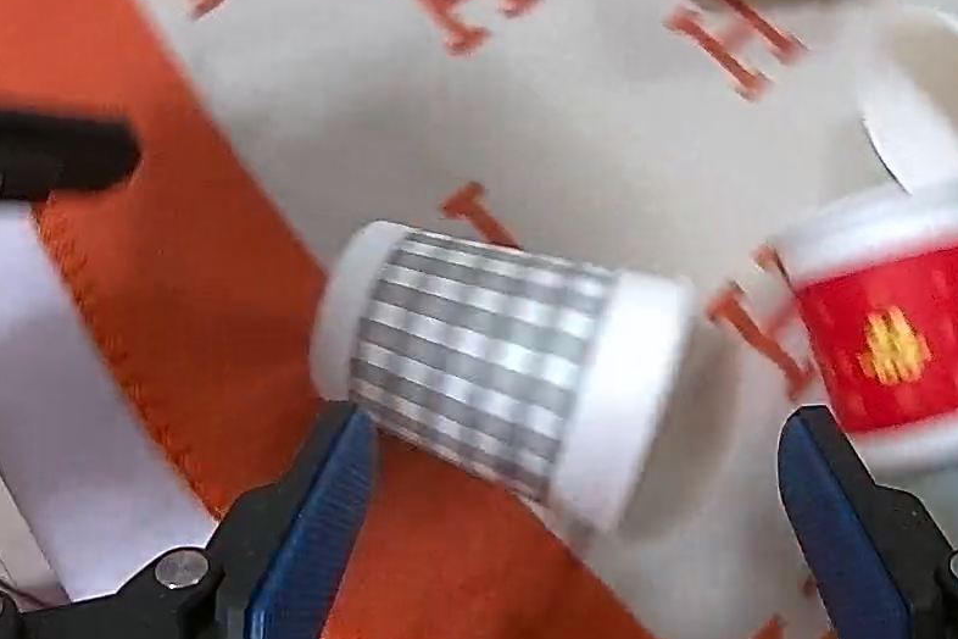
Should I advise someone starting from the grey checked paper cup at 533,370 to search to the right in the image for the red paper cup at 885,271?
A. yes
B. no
A
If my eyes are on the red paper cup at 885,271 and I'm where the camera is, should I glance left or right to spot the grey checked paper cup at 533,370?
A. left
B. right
A
